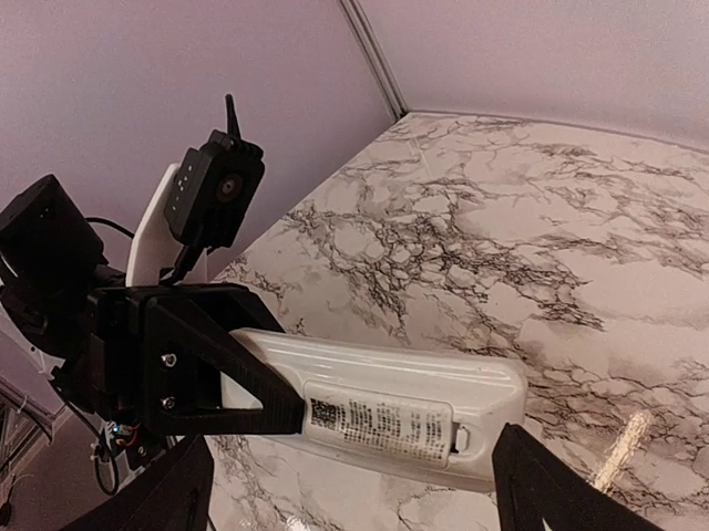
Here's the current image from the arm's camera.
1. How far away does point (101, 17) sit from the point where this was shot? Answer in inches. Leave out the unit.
17.4
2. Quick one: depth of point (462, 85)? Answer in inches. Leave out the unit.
25.8
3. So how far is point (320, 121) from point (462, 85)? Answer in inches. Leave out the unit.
11.6
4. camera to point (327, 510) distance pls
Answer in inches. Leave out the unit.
11.0
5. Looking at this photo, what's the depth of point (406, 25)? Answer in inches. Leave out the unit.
25.2
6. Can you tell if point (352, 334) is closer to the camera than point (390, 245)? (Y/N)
Y
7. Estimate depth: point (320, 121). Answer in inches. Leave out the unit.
29.5
